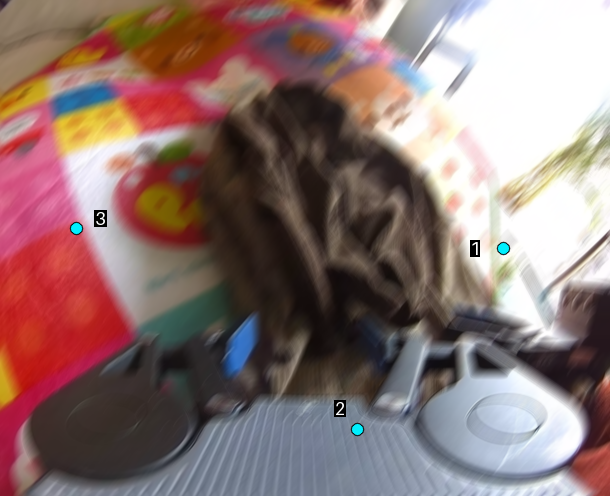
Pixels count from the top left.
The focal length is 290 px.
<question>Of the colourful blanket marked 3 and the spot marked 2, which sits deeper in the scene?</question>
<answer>The colourful blanket marked 3.</answer>
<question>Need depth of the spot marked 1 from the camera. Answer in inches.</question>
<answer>66.7 inches.</answer>
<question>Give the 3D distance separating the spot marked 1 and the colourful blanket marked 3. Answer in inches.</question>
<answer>87.0 inches.</answer>
